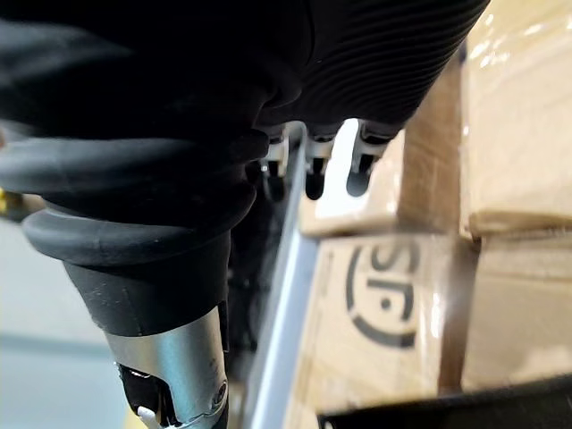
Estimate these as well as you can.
The z-distance from the camera to the surface at [382, 91] is 7 cm.
The surface at [155, 386] has a depth from the camera of 8 cm.
The z-distance from the camera to the surface at [94, 300] is 6 cm.
Going straight from the surface at [94, 300] to the surface at [155, 386] covers 3 cm.
Along the camera's viewing axis, the surface at [525, 398] is 8 cm out.
In camera coordinates, the surface at [520, 403] has a depth of 8 cm.
